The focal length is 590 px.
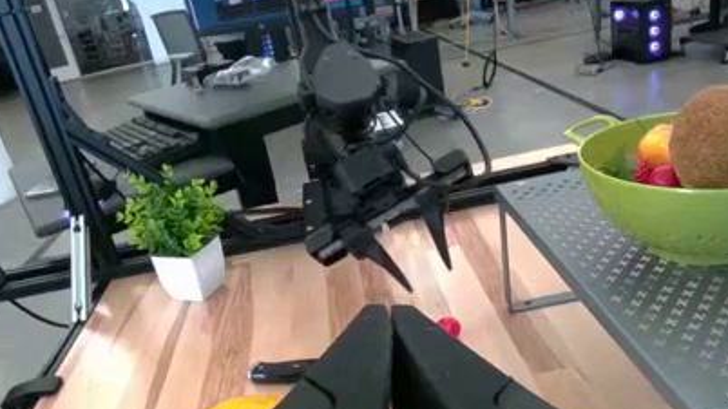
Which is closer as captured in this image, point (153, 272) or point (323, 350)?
point (323, 350)

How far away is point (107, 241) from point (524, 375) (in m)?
0.612

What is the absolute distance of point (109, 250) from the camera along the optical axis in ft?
2.760

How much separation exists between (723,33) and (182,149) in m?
4.654

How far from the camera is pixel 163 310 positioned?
0.733 metres

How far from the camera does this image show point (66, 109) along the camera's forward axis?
775 millimetres

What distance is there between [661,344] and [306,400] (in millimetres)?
315

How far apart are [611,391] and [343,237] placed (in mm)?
266

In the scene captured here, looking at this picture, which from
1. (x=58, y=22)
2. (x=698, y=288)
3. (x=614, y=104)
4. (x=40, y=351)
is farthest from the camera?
(x=58, y=22)

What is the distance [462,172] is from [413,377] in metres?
0.505

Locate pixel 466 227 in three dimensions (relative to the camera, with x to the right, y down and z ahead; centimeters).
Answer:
(13.7, 3.1, 80.5)

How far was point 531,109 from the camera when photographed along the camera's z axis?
3.811 m

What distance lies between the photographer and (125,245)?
2.889 feet

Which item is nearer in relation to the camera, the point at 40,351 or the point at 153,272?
the point at 40,351

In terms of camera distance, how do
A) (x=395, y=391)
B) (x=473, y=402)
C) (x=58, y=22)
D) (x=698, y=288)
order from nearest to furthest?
(x=473, y=402) < (x=395, y=391) < (x=698, y=288) < (x=58, y=22)

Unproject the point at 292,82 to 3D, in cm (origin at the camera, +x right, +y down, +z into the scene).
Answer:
(-15.0, -25.3, 123.1)

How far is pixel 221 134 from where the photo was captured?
1104 millimetres

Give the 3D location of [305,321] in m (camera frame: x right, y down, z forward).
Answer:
(-0.066, 0.131, 0.653)

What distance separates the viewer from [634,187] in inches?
14.09

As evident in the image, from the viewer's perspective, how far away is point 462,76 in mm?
4631

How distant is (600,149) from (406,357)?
399mm

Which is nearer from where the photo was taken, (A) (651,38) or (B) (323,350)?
(B) (323,350)

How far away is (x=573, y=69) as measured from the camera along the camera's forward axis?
15.141 ft
